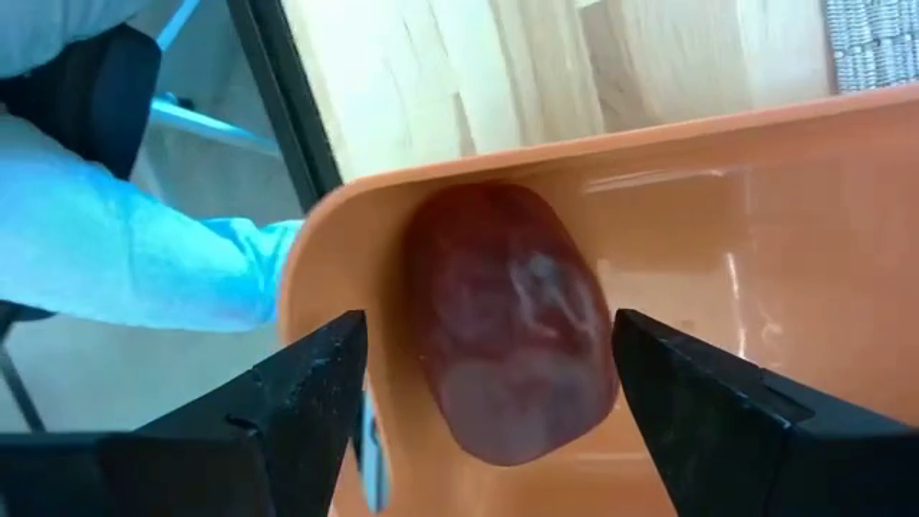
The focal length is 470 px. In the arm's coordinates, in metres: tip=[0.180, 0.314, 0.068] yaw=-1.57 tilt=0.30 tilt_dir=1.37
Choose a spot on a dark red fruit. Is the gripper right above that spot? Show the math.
Dark red fruit: pixel (511, 338)
Spot straight below the gripper: (502, 320)
Gap right in the picture ≈ 0.003 m
Gap up in the picture ≈ -0.005 m
Picture right, in the arm's axes = (cos(yaw), sin(yaw)) = (cos(-1.57), sin(-1.57)) = (0.001, -1.000)
Picture up, in the arm's axes = (-sin(yaw), cos(yaw)) = (1.000, 0.001)
Move = gap right × picture right + gap up × picture up = 0.003 × (0.001, -1.000) + (-0.005) × (1.000, 0.001) = (-0.005, -0.003) m
New position = tip + move = (0.180, 0.314) + (-0.005, -0.003) = (0.175, 0.311) m
Length of the move = √((-0.005)² + (-0.003)²) = 0.006 m
Lined up (within 0.02 m)? 0.006 < 0.02, so yes
